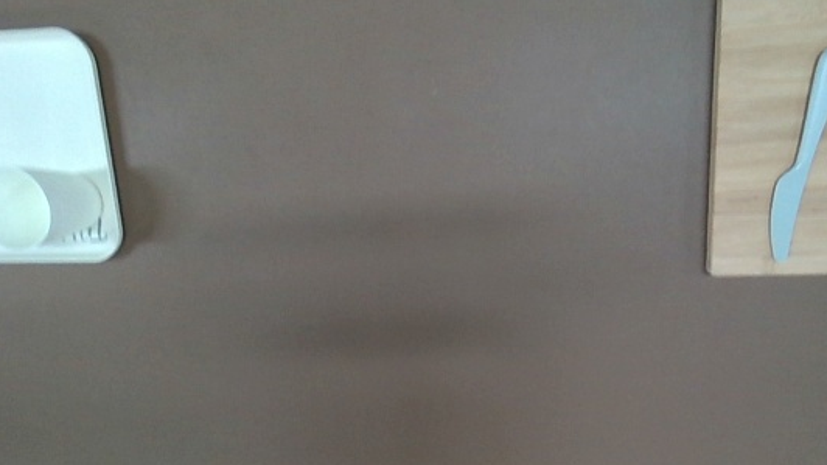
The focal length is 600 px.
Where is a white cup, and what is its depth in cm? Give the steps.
Location: (24, 207)
Opposite edges: (36, 170), (36, 244)
Size in pixels = 244 - 170 = 74 px
Physical size: about 6.5 cm
Depth = focal length * physical size / size in pixels = 600 * 6.5 / 74 = 52.7 cm
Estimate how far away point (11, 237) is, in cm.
52.8
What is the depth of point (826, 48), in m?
0.48
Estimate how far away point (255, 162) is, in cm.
57.4
